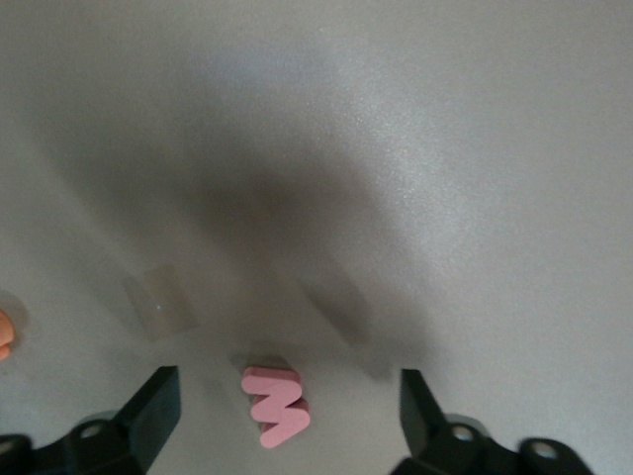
depth of the spot at pixel x=361, y=161
Use m.
=> 0.151 meters
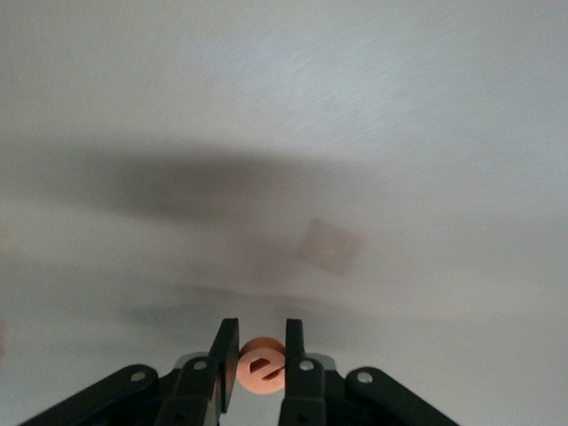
depth of the spot at pixel x=178, y=52
Use m.
=> 0.156 meters
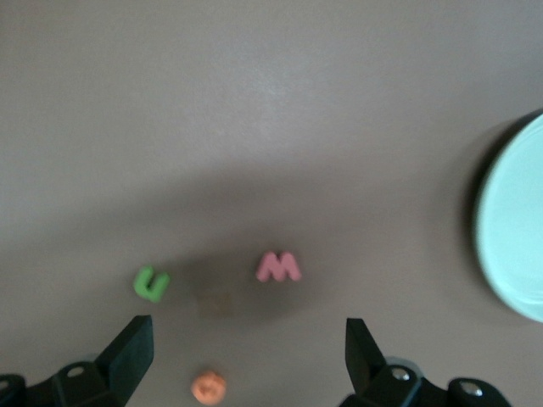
depth of the spot at pixel x=302, y=145
Use m.
=> 0.271 meters
